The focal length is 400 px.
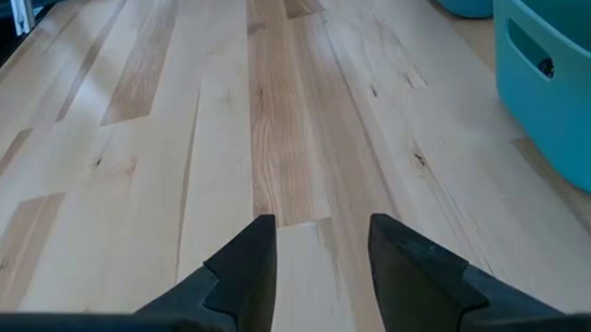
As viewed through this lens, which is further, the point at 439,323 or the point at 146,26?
the point at 146,26

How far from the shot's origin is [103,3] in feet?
1.934

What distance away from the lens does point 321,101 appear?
0.302 meters

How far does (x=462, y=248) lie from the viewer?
0.196 m

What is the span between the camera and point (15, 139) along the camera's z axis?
354mm

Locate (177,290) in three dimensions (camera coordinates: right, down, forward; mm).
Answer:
(-20, 21, 67)

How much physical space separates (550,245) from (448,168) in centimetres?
6.4

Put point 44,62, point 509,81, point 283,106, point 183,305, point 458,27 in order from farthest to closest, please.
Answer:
point 44,62, point 458,27, point 283,106, point 509,81, point 183,305

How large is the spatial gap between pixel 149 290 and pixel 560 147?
0.218 m

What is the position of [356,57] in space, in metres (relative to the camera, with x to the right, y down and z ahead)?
(0.050, -0.089, 0.337)

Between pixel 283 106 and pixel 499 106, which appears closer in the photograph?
pixel 499 106

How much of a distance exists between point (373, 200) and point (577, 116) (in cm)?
10.0

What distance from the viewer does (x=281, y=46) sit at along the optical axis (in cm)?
37.6

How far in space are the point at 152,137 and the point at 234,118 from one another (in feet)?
0.220

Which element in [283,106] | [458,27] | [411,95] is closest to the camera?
[411,95]

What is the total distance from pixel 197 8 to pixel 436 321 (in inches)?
19.66

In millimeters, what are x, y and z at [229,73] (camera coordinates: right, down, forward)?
(-59, -82, 359)

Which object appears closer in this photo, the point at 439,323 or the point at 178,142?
the point at 439,323

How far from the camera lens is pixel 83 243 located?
24.6 cm

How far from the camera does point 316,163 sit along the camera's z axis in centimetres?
25.7

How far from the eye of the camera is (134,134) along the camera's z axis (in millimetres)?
320

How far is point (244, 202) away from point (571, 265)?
16.6 centimetres

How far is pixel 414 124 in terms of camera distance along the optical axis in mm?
264
